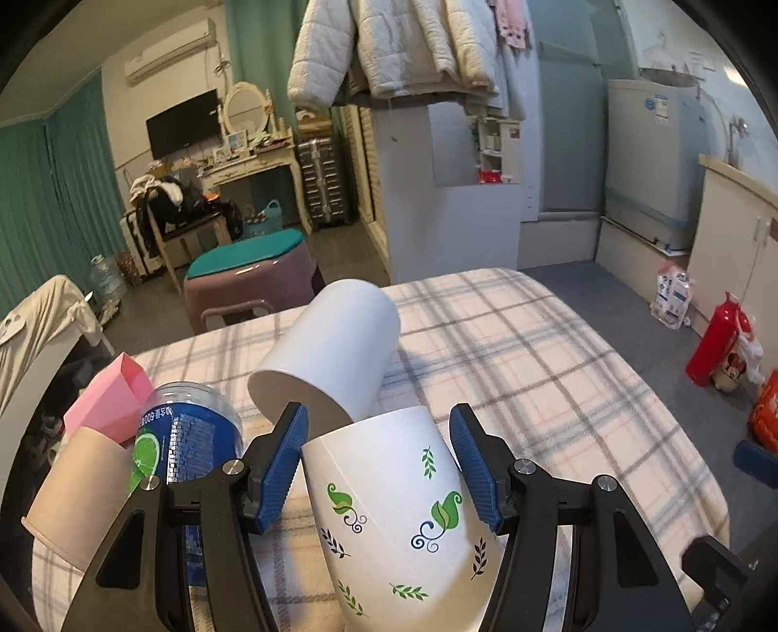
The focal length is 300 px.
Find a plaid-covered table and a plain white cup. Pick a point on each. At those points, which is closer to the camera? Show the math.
Plaid-covered table: pixel (535, 389), depth ≈ 19.0 cm
Plain white cup: pixel (331, 360), depth ≈ 15.3 cm
Compare the depths: 15.3 < 19.0
Closer to the camera: plain white cup
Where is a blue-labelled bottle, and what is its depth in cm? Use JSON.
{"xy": [190, 462], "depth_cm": 11.2}
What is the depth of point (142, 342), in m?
1.30
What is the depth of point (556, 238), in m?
1.27
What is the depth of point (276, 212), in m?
1.76
